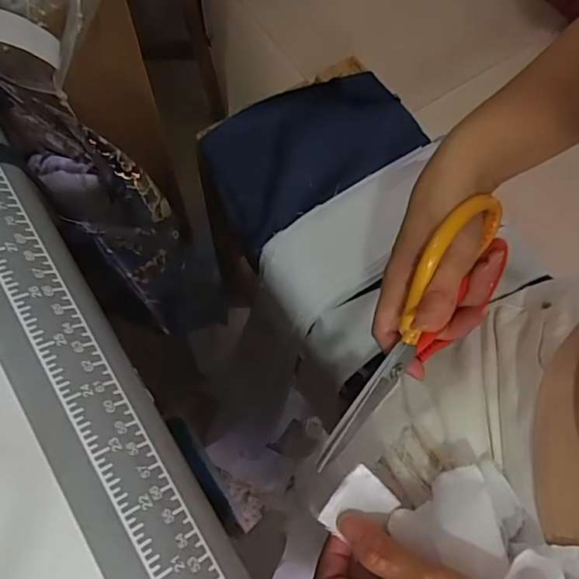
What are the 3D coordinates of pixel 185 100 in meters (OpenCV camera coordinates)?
(-0.219, -0.396, 1.106)

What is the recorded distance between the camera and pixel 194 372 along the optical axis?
902mm

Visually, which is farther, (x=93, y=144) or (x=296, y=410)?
(x=296, y=410)

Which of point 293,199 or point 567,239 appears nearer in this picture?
point 293,199

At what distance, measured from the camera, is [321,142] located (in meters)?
0.594

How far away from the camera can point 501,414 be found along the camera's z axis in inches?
13.57

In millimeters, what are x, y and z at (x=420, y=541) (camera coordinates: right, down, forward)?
(74, 143, 299)

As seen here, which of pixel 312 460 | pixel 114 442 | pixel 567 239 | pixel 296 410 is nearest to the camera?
pixel 114 442

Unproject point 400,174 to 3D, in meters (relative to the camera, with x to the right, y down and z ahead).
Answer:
(0.119, -0.124, 0.566)

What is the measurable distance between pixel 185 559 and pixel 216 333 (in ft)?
2.560

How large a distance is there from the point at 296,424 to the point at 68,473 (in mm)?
740

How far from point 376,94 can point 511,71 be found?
0.771m

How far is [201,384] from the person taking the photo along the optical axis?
2.955ft

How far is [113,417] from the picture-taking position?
8.59 inches

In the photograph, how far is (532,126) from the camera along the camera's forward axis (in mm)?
320

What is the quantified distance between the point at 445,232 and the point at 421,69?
1.601 meters

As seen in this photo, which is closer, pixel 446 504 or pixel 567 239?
pixel 446 504

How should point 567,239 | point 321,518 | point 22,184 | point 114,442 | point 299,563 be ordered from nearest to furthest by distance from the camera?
point 114,442, point 22,184, point 321,518, point 299,563, point 567,239

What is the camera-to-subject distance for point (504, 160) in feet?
1.072

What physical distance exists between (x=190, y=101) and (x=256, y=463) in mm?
738

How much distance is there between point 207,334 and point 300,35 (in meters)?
1.085

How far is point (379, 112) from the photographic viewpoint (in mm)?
609

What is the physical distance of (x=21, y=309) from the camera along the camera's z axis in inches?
8.84
